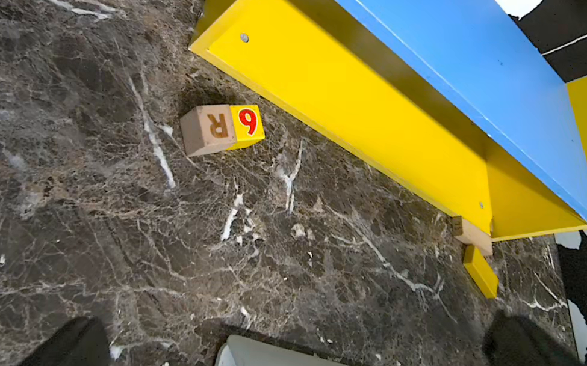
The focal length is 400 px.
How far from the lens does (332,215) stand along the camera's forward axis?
1.342ft

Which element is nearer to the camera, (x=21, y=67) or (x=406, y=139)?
(x=21, y=67)

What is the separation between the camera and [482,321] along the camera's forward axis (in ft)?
1.788

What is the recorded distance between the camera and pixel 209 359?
0.302 meters

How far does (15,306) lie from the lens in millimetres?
235

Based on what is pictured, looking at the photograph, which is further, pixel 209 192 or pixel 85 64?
pixel 209 192

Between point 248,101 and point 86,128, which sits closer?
point 86,128

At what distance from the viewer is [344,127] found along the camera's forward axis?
0.435 meters

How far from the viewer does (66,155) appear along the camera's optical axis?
26.2cm

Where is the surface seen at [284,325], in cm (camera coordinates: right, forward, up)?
(-0.7, 34.7, -10.2)

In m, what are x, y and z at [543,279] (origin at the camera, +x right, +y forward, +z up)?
(0.412, 0.702, -0.143)

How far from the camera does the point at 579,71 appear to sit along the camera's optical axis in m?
0.694

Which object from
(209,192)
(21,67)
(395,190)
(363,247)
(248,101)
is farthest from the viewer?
(395,190)

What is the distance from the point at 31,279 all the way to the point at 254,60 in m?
0.231

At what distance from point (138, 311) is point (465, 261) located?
420 mm

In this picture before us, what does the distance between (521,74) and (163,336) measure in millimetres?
446

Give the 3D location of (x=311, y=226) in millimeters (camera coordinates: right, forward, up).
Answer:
(17, 388, -35)

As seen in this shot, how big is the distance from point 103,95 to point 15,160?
0.067 metres

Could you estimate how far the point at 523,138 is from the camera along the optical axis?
1.342 ft

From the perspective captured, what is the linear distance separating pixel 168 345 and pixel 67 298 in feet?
0.229

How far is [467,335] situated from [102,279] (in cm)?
42.4

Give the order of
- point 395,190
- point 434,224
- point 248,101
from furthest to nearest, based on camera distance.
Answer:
point 434,224 > point 395,190 > point 248,101

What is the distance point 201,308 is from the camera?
11.97 inches
